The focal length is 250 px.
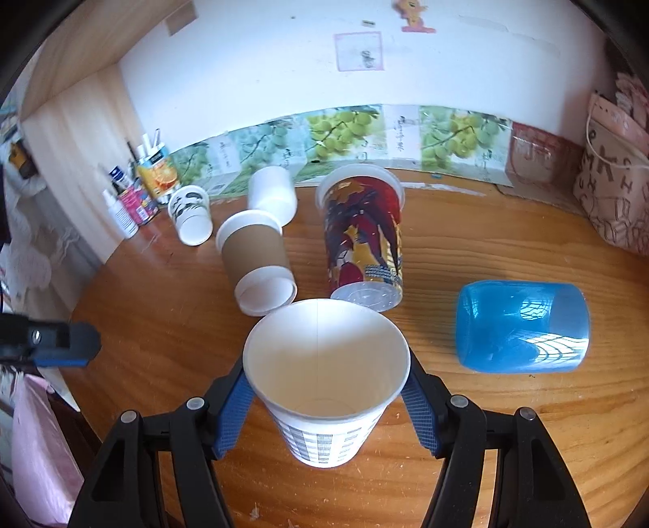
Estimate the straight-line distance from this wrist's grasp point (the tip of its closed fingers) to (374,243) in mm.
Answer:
90

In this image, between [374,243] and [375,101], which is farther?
[375,101]

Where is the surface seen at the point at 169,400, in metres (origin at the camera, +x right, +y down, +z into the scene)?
(-0.155, 0.111, 0.190)

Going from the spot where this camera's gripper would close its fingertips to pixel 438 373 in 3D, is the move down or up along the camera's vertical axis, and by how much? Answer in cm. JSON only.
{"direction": "down", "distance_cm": 2.9}

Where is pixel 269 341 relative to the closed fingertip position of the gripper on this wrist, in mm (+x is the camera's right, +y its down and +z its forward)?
(-28, -12, -19)

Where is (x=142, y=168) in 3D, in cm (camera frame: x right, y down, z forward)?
(-42.0, -26.7, 40.1)

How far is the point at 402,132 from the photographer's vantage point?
346mm

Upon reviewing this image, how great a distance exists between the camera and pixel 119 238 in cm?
44.4

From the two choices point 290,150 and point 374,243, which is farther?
point 290,150

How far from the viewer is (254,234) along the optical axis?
8.50 inches

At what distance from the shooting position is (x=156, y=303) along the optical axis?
0.279 metres

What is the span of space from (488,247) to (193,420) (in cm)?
29.4

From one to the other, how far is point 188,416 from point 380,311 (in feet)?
0.569

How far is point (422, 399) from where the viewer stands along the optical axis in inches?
3.12

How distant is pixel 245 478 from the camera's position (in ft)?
0.463

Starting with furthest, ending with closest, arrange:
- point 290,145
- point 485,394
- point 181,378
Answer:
1. point 290,145
2. point 181,378
3. point 485,394

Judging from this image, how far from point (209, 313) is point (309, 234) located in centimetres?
15.0

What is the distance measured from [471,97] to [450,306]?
0.331 meters

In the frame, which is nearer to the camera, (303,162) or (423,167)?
(423,167)

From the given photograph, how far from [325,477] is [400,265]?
6.59 inches

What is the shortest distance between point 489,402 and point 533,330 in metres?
0.064

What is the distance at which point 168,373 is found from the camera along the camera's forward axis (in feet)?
0.690

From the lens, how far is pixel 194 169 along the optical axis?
512 millimetres

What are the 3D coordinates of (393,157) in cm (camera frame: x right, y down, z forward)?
(11.5, -22.7, 38.8)

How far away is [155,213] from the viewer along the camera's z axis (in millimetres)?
478

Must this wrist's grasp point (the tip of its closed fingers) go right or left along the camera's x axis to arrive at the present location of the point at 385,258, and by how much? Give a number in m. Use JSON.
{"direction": "right", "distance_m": 0.040}

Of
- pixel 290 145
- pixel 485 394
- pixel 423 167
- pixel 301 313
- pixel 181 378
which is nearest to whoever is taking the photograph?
pixel 301 313
